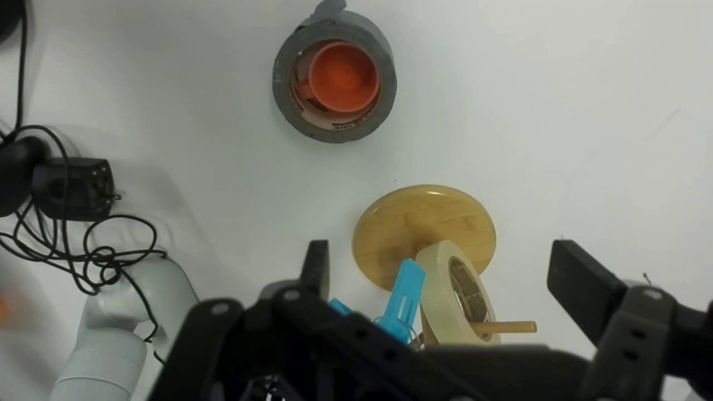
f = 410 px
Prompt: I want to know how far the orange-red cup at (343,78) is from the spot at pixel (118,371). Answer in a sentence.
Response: The orange-red cup at (343,78) and the spot at pixel (118,371) are 0.362 m apart.

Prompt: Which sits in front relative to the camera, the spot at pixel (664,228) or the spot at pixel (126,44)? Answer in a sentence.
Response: Of the spot at pixel (664,228) and the spot at pixel (126,44), the camera is closer to the spot at pixel (126,44).

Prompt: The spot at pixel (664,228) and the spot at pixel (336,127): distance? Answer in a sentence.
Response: In the real scene, the spot at pixel (664,228) and the spot at pixel (336,127) are separated by 0.387 m, point to point.

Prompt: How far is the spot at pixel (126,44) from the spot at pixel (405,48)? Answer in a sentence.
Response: The estimated distance from the spot at pixel (405,48) to the spot at pixel (126,44) is 0.254 m.

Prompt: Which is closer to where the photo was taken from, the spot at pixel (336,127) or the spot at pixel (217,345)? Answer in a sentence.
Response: In the depth comparison of the spot at pixel (336,127) and the spot at pixel (217,345), the closer one is the spot at pixel (217,345).

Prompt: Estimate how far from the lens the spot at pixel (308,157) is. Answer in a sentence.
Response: The range from the camera to the spot at pixel (308,157) is 0.429 m.

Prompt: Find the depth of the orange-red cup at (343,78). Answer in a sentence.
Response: The orange-red cup at (343,78) lies at roughly 0.340 m from the camera.

